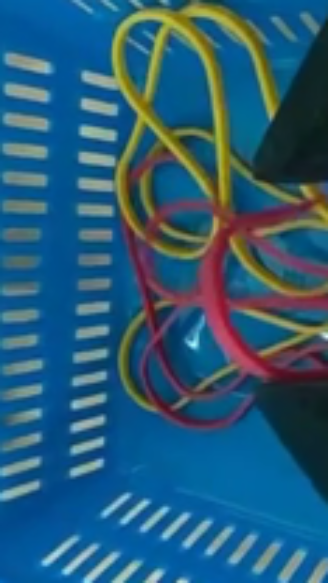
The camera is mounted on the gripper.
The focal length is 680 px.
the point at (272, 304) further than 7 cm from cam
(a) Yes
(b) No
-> (a)
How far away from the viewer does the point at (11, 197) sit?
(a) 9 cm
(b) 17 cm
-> (b)
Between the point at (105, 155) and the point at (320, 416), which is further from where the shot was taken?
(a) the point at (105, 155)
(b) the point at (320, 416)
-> (a)
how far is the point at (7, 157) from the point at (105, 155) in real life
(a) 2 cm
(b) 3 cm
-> (b)
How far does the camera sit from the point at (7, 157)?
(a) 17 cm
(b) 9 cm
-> (a)
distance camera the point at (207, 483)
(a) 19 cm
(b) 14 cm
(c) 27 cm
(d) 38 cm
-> (a)
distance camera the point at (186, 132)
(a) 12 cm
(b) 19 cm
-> (b)
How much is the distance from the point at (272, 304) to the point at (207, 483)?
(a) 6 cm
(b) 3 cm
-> (a)
